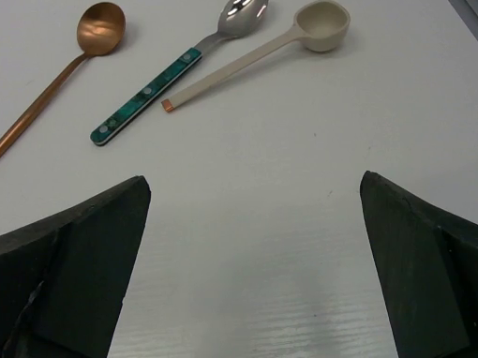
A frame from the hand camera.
- Swiping the teal handle near (103, 133) toward the gripper: left or right, from the camera's view?
- Right.
- Would the teal handle near (103, 133) be on the right or left hand side of a person facing the camera head-on?
- Right.
